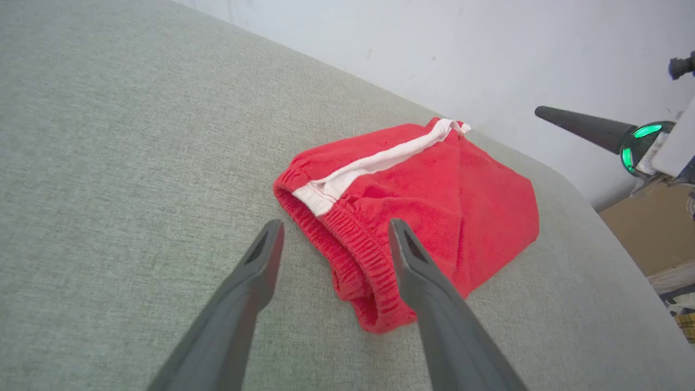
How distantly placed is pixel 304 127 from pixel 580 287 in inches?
13.57

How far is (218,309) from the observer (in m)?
0.065

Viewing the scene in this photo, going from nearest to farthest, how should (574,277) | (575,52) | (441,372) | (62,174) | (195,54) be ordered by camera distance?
(441,372)
(62,174)
(195,54)
(574,277)
(575,52)

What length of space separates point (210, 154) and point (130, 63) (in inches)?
4.36

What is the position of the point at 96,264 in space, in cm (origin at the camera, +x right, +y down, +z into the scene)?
(-11.7, 3.6, 12.4)

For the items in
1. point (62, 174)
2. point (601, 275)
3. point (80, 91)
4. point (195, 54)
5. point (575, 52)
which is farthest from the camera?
point (575, 52)

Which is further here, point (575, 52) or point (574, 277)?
point (575, 52)

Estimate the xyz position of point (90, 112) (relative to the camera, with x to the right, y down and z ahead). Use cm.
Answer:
(-16.0, -4.8, 16.4)

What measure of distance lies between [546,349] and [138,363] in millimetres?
288

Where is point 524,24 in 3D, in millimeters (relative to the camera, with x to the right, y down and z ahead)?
(341, -313, 496)

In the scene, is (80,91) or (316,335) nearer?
(316,335)

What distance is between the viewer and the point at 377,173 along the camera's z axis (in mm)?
203

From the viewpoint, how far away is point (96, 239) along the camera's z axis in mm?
129

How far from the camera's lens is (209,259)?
5.70 inches

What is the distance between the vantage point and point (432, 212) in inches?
7.50

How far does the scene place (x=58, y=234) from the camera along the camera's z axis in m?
0.123

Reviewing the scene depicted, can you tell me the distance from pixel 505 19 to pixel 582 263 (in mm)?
441

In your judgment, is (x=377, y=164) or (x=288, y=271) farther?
(x=377, y=164)

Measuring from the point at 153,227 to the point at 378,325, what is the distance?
0.426ft

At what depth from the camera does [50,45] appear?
0.185 metres

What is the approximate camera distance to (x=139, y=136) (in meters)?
0.167

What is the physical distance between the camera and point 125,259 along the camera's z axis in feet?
0.424

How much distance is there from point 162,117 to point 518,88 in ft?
2.266
